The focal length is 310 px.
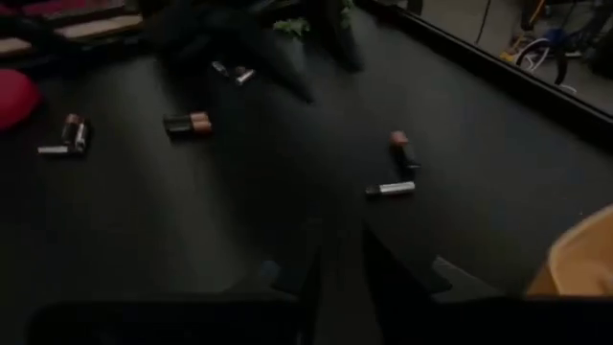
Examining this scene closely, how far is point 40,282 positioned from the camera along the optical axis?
241mm

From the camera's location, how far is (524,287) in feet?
0.744

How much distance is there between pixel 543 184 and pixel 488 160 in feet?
0.169

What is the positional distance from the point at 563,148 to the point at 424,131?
0.140 m

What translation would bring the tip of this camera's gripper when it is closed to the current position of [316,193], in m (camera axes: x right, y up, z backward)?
(-0.004, 0.001, -0.183)

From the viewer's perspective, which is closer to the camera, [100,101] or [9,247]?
[9,247]

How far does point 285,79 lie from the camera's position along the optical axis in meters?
0.225

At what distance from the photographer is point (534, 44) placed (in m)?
1.953

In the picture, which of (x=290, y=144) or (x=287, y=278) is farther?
(x=290, y=144)

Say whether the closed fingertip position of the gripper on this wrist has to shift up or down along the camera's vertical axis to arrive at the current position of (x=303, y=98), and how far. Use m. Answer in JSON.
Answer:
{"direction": "up", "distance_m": 0.074}

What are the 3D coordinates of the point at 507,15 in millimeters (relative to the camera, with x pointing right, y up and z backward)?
(1575, 1259, -2457)

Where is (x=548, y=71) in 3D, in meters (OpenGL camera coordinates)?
(1.423, 0.611, -1.837)

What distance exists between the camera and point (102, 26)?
543mm

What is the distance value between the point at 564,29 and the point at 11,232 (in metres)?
2.877

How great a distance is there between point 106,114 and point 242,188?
0.744ft

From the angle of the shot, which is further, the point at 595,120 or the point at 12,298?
the point at 595,120

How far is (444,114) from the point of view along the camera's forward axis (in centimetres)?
36.5

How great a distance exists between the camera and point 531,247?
0.247 m

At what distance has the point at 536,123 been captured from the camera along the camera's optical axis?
1.149ft

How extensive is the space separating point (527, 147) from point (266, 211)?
278 millimetres

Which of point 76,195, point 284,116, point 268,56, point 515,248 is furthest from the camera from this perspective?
point 284,116

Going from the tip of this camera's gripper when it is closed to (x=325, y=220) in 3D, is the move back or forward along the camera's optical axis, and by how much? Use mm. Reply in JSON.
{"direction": "forward", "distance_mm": 161}

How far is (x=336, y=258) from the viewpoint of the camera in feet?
0.240

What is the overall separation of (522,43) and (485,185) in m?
2.317

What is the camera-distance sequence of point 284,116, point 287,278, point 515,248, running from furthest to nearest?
point 284,116 → point 515,248 → point 287,278

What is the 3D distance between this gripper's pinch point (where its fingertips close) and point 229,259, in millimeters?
166

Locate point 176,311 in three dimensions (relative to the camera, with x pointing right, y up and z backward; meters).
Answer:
(-0.015, -0.016, -0.035)
